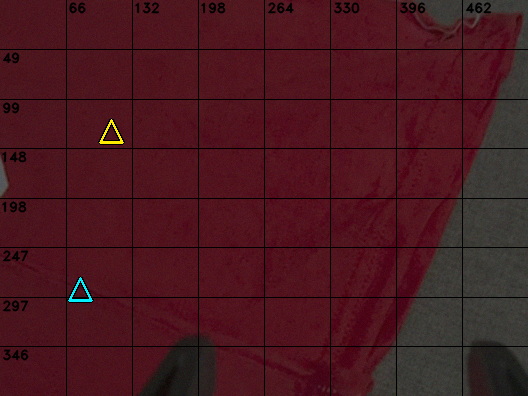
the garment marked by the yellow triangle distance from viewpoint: 0.242 m
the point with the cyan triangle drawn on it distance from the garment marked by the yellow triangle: 0.061 m
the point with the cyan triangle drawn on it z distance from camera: 0.214 m
